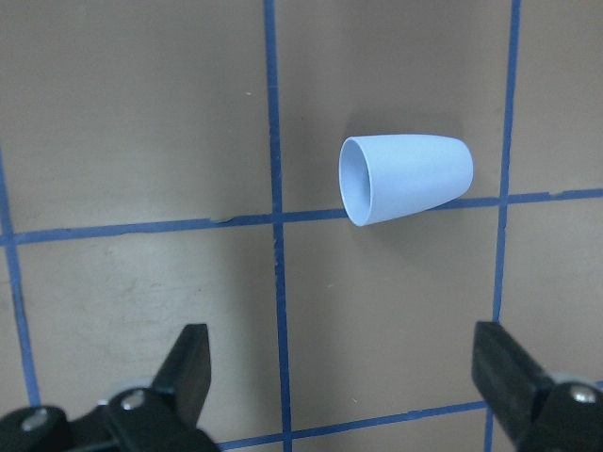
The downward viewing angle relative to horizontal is 75°.
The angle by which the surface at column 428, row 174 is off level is 12°.
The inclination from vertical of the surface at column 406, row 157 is 61°.
